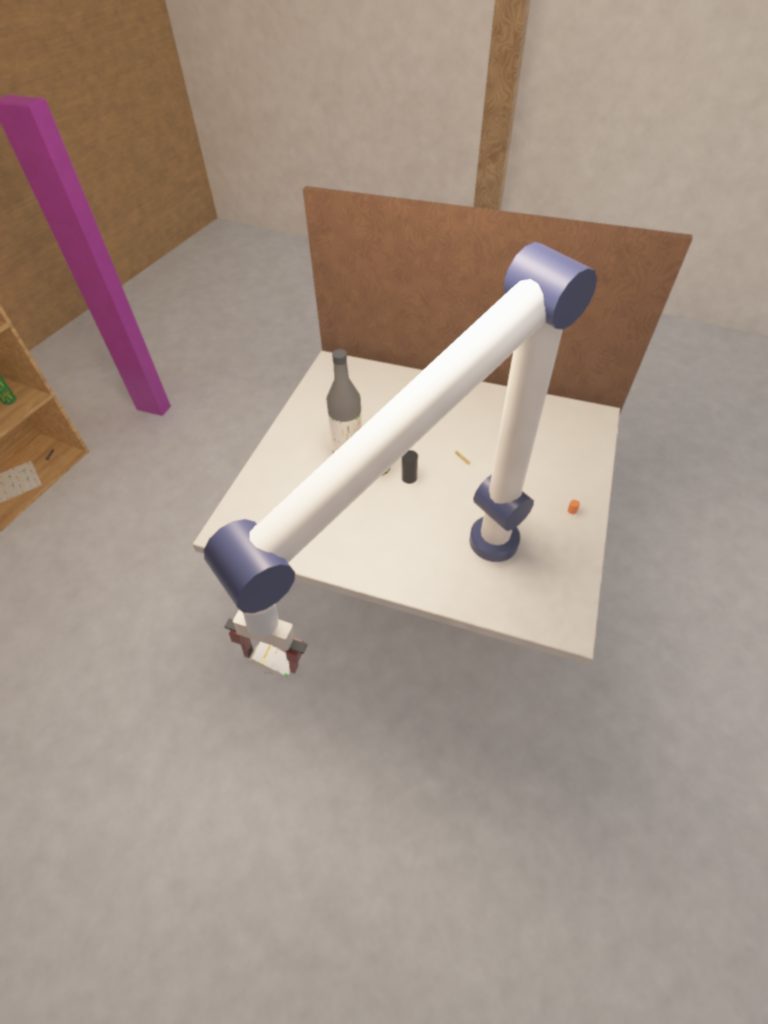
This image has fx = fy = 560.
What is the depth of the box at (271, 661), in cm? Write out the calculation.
True size ≈ 6.6 cm
Endpoints: (253, 652), (289, 670)
Size in the image = √((289 − 253)² + (670 − 652)²) = 40 px
Distance from the camera = focal length × true size / size in the image = 560 × 6.6 / 40 = 92.4 cm
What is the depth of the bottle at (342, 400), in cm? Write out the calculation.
True size ≈ 7.3 cm
Endpoints: (326, 402), (360, 398)
Size in the image = √((360 − 326)² + (402 − 398)²) = 34 px
Distance from the camera = focal length × true size / size in the image = 560 × 7.3 / 34 = 120.2 cm
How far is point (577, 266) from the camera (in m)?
0.686
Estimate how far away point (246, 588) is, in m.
0.643
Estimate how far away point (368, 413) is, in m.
1.464
